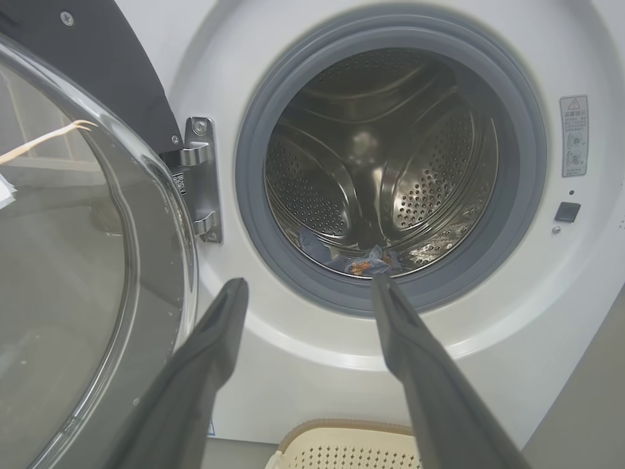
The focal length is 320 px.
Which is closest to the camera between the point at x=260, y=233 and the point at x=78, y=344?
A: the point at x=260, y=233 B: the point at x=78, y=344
B: the point at x=78, y=344
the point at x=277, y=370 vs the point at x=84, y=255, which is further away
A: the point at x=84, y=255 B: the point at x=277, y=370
B: the point at x=277, y=370
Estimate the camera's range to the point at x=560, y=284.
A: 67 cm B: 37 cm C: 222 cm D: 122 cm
B: 37 cm
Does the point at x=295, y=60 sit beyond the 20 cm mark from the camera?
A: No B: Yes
B: Yes
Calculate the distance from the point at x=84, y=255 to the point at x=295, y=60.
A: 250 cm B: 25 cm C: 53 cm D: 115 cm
B: 25 cm
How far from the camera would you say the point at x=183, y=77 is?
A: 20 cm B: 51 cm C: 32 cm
C: 32 cm
